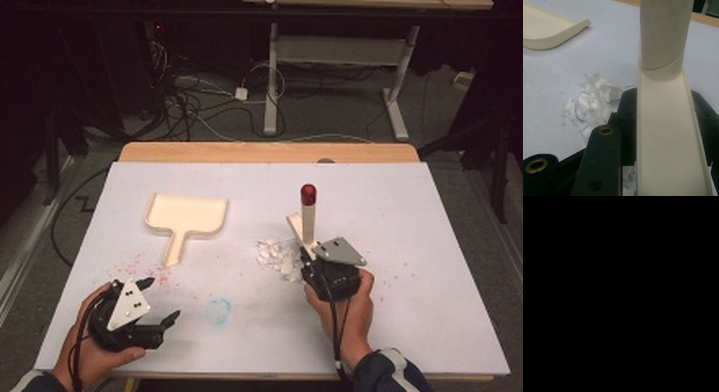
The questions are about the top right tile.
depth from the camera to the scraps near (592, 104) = 19.5 cm
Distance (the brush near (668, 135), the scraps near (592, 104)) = 13.1 cm
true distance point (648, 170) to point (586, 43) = 24.2 cm
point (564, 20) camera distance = 31.7 cm
